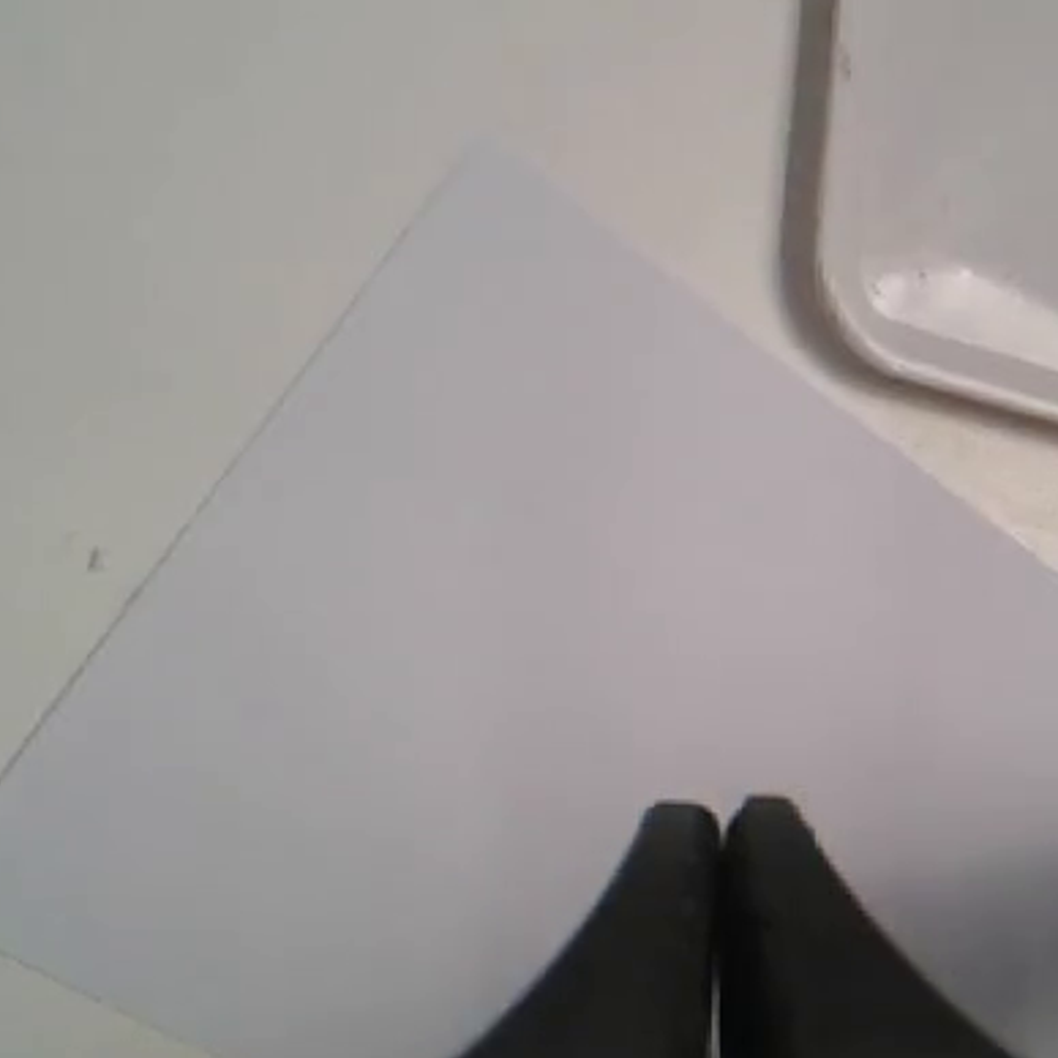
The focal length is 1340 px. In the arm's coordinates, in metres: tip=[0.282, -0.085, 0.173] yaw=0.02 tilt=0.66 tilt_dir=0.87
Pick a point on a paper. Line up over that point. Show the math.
Paper: pixel (546, 571)
Where the gripper would land: (316, 834)
Offset right in the image: about 0.052 m
Offset up in the image: about 0.061 m
Image right, in the arm's axes = (cos(yaw), sin(yaw)) = (cos(0.02), sin(0.02)) = (1.000, 0.020)
Image up, in the arm's axes = (-sin(yaw), cos(yaw)) = (-0.020, 1.000)
Move = offset right * image right + offset up * image up = 0.052 * (1.000, 0.020) + 0.061 * (-0.020, 1.000) = (0.051, 0.062) m
Goal = tip + move = (0.282, -0.085) + (0.051, 0.062) = (0.333, -0.023) m
Length of the move = sqrt(0.051^2 + 0.062^2) = 0.080 m
Already lined up (within 0.02 m)? 0.080 >= 0.02, so no
